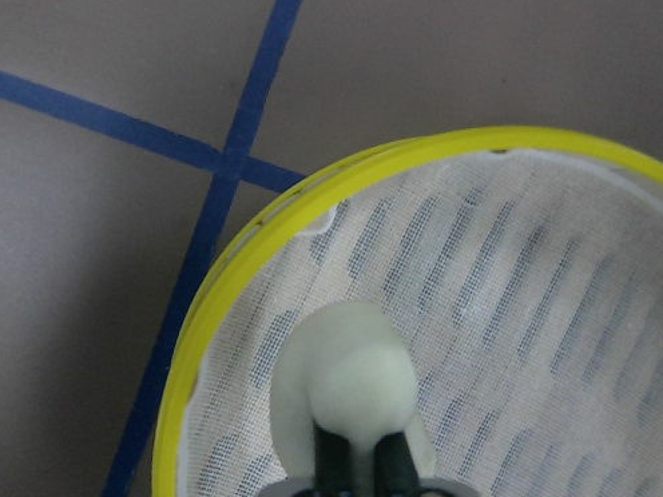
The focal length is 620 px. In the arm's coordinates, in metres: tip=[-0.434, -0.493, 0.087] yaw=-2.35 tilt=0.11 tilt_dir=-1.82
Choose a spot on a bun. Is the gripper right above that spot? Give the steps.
Bun: at (352, 376)
Where the gripper would land: (317, 364)
Offset right in the image ≈ -0.003 m
Offset up in the image ≈ 0.024 m
Image right, in the arm's axes = (cos(yaw), sin(yaw)) = (cos(-2.35), sin(-2.35)) = (-0.703, -0.711)
Image up, in the arm's axes = (-sin(yaw), cos(yaw)) = (0.711, -0.703)
Move = offset right × image right + offset up × image up = -0.003 × (-0.703, -0.711) + 0.024 × (0.711, -0.703) = (0.019, -0.015) m
New position = tip + move = (-0.434, -0.493) + (0.019, -0.015) = (-0.415, -0.508) m
Length of the move = √(0.019² + (-0.015)²) = 0.024 m
Lined up (within 0.02 m)? 0.024 ≥ 0.02, so no
